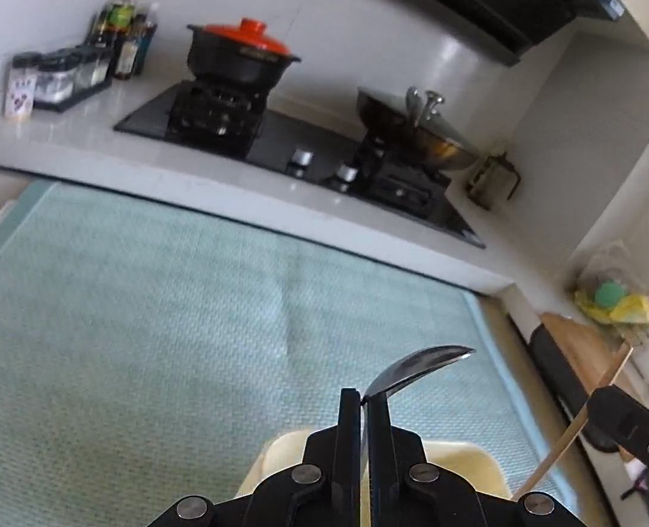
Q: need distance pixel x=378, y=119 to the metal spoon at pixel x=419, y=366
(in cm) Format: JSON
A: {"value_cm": 69.0}
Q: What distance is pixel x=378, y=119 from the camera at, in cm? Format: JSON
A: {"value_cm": 71.4}
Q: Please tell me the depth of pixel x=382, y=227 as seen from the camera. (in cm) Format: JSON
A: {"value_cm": 59.1}
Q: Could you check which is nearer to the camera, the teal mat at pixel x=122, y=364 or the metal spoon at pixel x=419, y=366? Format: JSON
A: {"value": "metal spoon"}
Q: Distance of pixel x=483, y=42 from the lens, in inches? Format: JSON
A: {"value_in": 32.6}
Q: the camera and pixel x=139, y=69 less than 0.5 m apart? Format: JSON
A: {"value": false}
